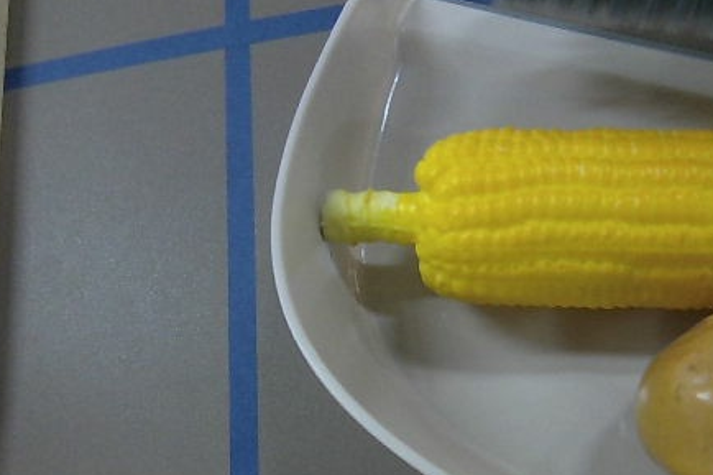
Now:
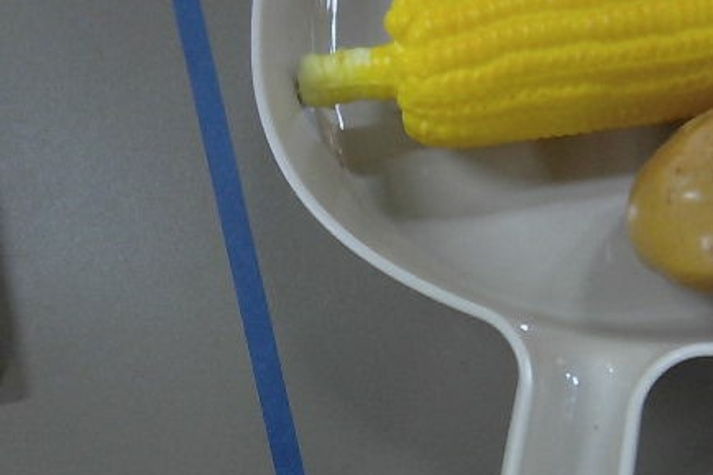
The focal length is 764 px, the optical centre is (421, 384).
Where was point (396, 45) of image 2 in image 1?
[423, 194]
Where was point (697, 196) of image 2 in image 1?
[709, 398]
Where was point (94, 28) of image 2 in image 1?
[147, 134]
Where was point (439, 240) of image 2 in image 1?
[442, 391]
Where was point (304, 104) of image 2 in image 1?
[325, 237]
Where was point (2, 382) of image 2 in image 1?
out of view
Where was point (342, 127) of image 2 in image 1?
[363, 262]
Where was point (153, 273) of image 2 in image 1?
[151, 377]
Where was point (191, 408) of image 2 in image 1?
out of view
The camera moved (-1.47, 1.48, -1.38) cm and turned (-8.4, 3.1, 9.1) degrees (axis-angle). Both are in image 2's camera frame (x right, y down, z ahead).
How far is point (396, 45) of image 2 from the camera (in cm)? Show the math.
Same point in image 1: (423, 194)
Lens distortion: small
Without the rotation = (423, 194) rotated by (8.4, -3.1, -9.1) degrees = (340, 75)
Parallax in x = 340 - 396 = -56 px
Pixels from centre = 340 - 421 = -81 px
Depth = (focal length * move right - pixels from centre * move ahead) / parallax = (764 * (-1.47) - (-81) * (-1.38)) / (-56) = (-1123.08 - 111.78) / (-56) = -1234.86 / (-56) = 22.1 cm
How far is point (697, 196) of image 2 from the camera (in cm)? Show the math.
Same point in image 1: (709, 398)
Lens distortion: small
Without the rotation = (709, 398) rotated by (8.4, -3.1, -9.1) degrees = (656, 244)
Parallax in y = 244 - 196 = 48 px
Pixels from centre = 244 - 384 = -140 px
Depth = (focal length * move down - pixels from centre * move ahead) / parallax = (764 * 1.48 - (-140) * (-1.38)) / 48 = (1130.72 - 193.2) / 48 = 937.52 / 48 = 19.5 cm
